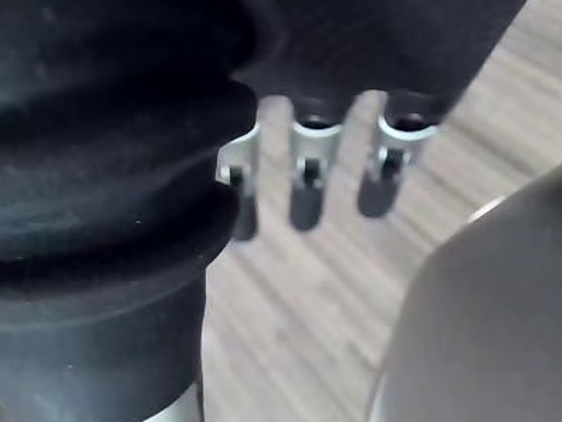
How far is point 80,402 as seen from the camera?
0.208ft

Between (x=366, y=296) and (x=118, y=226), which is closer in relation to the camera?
(x=118, y=226)

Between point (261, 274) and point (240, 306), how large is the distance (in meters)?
0.072

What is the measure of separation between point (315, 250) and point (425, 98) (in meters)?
0.625

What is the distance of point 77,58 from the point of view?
0.141ft

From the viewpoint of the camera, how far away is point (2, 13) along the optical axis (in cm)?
3.8

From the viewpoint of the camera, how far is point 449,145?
26.88 inches

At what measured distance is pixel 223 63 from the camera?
0.058 m

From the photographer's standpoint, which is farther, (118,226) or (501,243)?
(501,243)

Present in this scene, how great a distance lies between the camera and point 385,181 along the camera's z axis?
177mm

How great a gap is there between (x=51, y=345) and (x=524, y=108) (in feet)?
2.355

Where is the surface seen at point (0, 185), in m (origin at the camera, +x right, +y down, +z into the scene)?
(-0.029, -0.003, 0.045)

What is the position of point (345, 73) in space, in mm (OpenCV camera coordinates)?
(13, -27, 91)

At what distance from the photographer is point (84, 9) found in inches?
1.65

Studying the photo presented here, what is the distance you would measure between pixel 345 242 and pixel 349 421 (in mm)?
283

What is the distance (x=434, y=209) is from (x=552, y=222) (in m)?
0.502

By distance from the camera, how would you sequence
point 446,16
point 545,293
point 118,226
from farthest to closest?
1. point 545,293
2. point 446,16
3. point 118,226

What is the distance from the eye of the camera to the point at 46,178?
0.046m

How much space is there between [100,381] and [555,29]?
0.790 m

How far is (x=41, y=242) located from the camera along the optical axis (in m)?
0.052

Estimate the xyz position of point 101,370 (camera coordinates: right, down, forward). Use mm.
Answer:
(-28, 24, 62)

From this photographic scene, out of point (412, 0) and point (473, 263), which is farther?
point (473, 263)

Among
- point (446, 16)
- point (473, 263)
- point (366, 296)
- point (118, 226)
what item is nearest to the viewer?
point (118, 226)
